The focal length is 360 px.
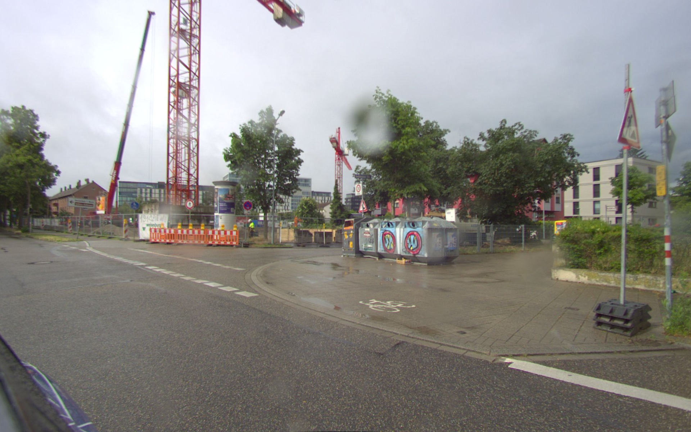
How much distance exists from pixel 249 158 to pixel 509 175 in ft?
53.5

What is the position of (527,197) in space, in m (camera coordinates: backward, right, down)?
(-21.38, 11.12, -1.00)

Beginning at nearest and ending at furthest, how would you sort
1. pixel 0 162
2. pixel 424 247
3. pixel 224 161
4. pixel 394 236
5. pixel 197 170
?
1. pixel 424 247
2. pixel 394 236
3. pixel 224 161
4. pixel 197 170
5. pixel 0 162

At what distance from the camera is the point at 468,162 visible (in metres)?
21.7

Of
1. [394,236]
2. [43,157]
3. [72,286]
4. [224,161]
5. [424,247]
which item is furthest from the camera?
[43,157]

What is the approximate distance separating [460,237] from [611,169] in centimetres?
6540

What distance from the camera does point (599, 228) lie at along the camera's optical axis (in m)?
9.97

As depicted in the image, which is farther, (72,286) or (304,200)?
(304,200)

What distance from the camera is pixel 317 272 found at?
10466 mm

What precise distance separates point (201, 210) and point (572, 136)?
26.7 m

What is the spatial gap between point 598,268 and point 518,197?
1388 cm

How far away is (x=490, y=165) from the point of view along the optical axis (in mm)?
20841

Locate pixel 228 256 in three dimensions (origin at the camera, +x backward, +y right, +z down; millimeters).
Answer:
(-16054, -4975, 1827)

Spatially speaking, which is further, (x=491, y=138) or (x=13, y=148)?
(x=13, y=148)

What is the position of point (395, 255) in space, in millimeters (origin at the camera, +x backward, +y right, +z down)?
(-13606, 2097, 1479)

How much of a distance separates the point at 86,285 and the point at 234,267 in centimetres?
454

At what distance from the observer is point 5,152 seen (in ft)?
159

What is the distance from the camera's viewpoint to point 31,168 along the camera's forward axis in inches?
1765

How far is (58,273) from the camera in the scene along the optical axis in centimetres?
995

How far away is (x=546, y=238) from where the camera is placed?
20719 millimetres

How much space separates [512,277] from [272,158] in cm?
2041

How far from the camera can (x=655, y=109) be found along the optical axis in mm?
4967

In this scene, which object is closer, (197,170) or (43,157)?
(197,170)
